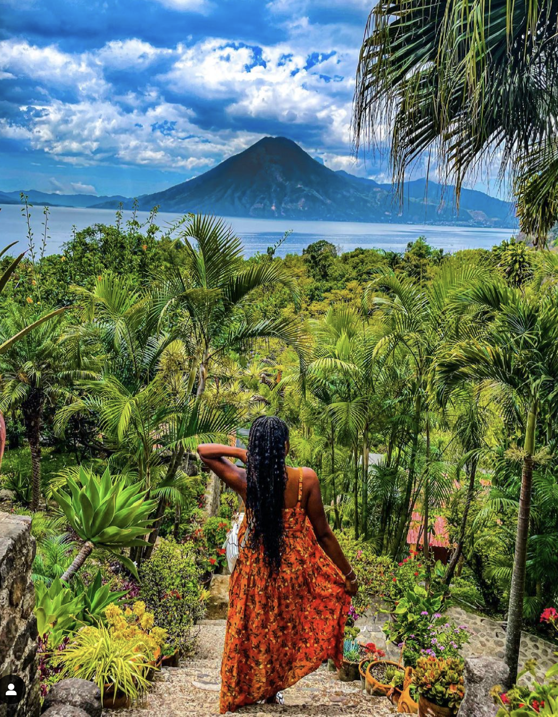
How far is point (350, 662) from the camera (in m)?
4.37
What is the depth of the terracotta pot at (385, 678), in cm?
391.0
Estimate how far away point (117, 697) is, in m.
2.71
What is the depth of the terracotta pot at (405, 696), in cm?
332.6
